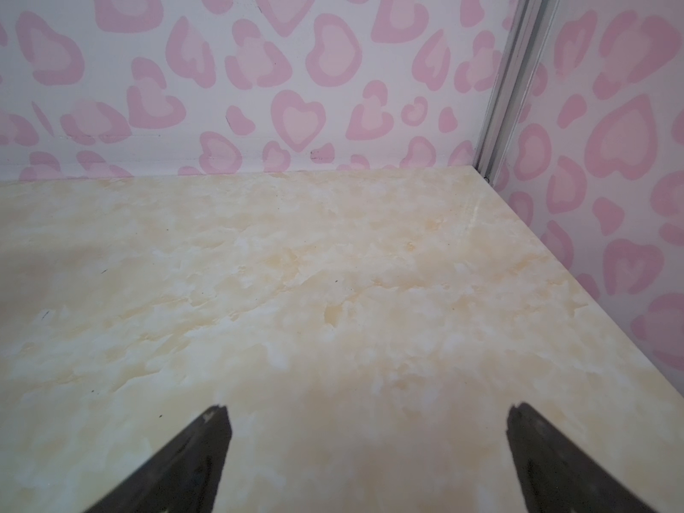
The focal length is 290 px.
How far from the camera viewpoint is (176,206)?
1.163 feet

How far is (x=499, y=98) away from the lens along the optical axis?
38.9 centimetres

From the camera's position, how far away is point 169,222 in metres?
0.331

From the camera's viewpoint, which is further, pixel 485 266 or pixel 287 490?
pixel 485 266

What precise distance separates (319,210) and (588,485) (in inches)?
12.45

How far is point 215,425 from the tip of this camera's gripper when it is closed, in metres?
0.047

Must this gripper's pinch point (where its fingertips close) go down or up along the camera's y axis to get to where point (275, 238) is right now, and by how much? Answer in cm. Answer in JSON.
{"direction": "up", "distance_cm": 6.8}

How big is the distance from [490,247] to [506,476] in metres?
0.202

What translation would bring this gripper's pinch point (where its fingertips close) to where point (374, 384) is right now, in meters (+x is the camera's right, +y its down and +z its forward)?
(0.016, 0.031, 0.103)

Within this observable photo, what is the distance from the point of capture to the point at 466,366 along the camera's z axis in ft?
0.668

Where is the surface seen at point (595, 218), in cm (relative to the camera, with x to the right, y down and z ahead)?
(28.4, -3.9, 29.6)

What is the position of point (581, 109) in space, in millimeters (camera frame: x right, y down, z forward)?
(274, -157, 305)

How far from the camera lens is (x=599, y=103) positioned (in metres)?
0.284

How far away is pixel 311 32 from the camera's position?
13.80 inches

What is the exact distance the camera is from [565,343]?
21.5 centimetres

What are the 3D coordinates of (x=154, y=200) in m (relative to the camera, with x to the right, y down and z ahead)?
(-0.220, -0.062, 0.364)

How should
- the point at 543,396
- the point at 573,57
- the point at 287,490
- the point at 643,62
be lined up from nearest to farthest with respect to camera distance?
the point at 287,490, the point at 543,396, the point at 643,62, the point at 573,57

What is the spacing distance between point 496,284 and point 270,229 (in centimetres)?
23.7

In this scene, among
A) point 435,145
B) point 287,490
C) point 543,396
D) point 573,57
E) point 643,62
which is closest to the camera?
point 287,490

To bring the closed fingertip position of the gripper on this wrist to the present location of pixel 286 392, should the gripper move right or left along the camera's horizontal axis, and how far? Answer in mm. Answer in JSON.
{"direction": "left", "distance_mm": 43}

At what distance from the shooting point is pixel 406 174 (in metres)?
0.415

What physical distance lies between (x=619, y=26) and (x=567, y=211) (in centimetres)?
17.6

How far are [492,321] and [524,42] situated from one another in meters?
0.343

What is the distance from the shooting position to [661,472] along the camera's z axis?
153 mm

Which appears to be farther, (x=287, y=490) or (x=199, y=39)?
(x=199, y=39)

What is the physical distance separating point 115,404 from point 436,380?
0.679 feet

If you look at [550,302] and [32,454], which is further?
[550,302]
